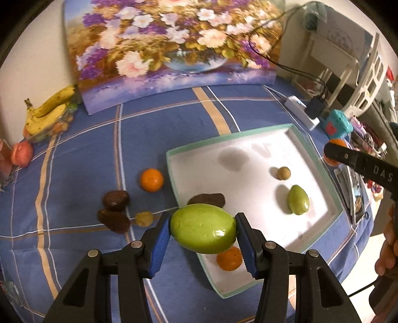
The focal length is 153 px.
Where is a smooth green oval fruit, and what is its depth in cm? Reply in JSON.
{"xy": [203, 232], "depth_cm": 9.7}
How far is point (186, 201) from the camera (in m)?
0.228
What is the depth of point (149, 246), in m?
0.076
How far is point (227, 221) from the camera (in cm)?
10.3
